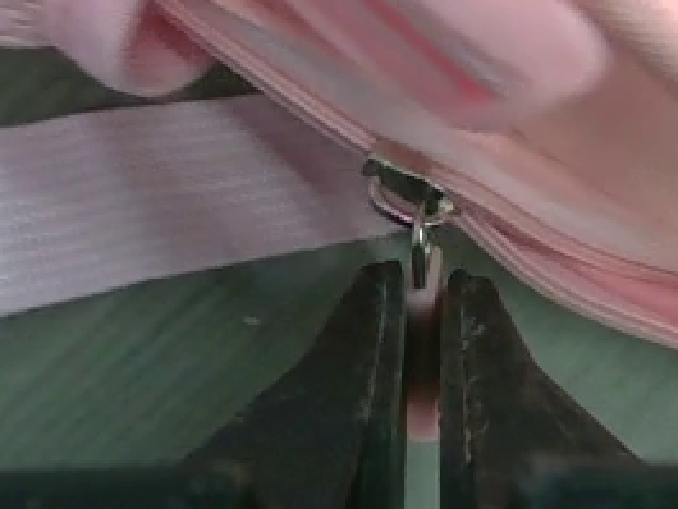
Camera-wise, the surface at (177, 213) or the surface at (546, 410), which is closer? Reply in plain English.
Comparing how far the surface at (177, 213) and the surface at (546, 410) are from the camera, the nearer is the surface at (546, 410).

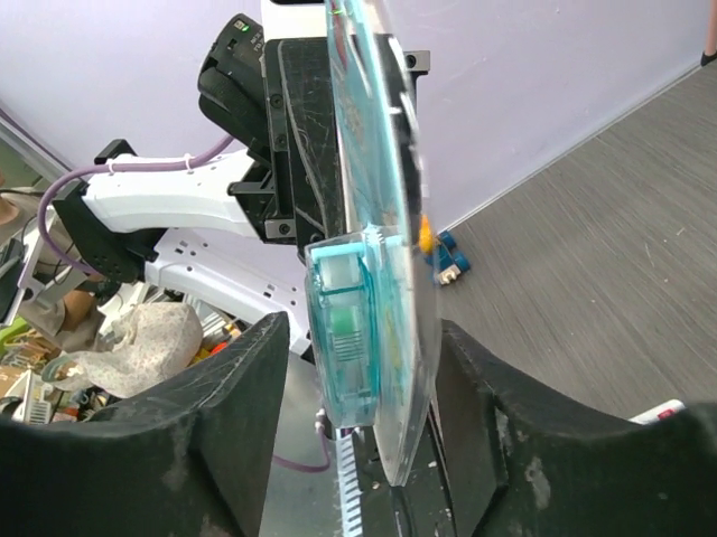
Camera-wise, the surface at (288, 426) or the surface at (694, 342), which is closer? Reply in plain English.
Comparing how far the surface at (288, 426) and the surface at (694, 342) are from the camera, the nearer is the surface at (694, 342).

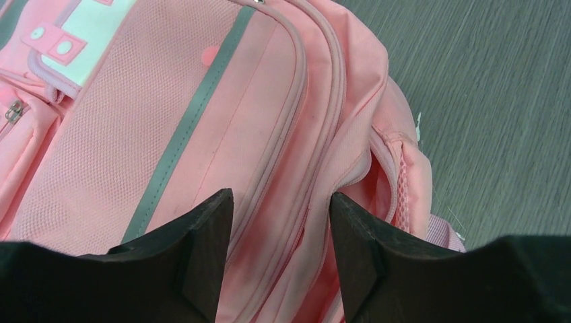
Camera-wise, the surface at (466, 85) or the surface at (516, 201), which is closer? Reply in plain English.
Comparing how far the surface at (466, 85) and the surface at (516, 201) are from the camera, the nearer is the surface at (516, 201).

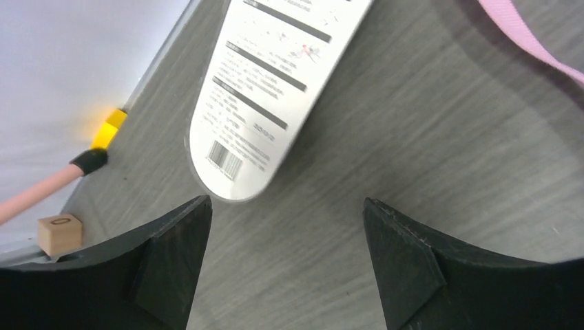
Camera-wise, the surface at (219, 311) or the surface at (432, 293), which is closer? Reply in plain English.
Comparing how far the surface at (219, 311) and the surface at (432, 293) are from the camera, the nearer is the surface at (432, 293).

